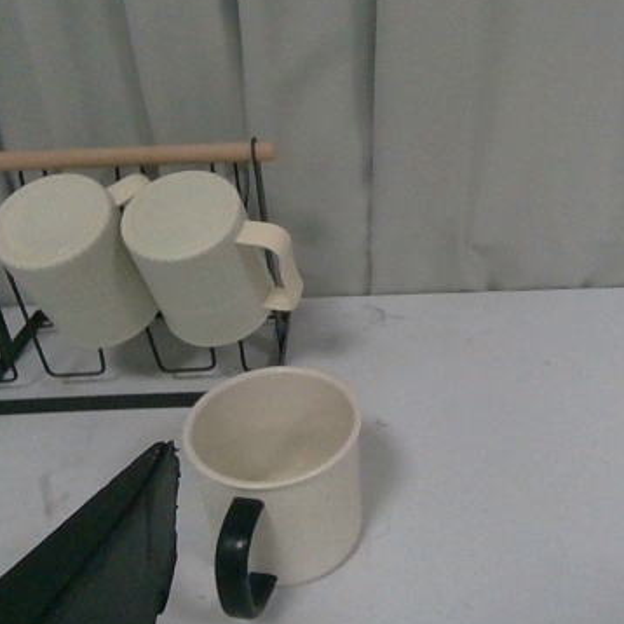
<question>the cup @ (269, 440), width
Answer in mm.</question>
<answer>78 millimetres.</answer>
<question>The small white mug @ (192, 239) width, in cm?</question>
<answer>8.4 centimetres.</answer>
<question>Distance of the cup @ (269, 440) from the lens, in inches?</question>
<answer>17.1 inches.</answer>
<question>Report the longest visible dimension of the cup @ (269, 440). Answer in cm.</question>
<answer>11.8 centimetres.</answer>
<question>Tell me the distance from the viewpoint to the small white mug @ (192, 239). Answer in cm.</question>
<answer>41.0 centimetres.</answer>
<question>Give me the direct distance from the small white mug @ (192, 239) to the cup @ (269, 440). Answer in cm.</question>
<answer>13.2 centimetres.</answer>
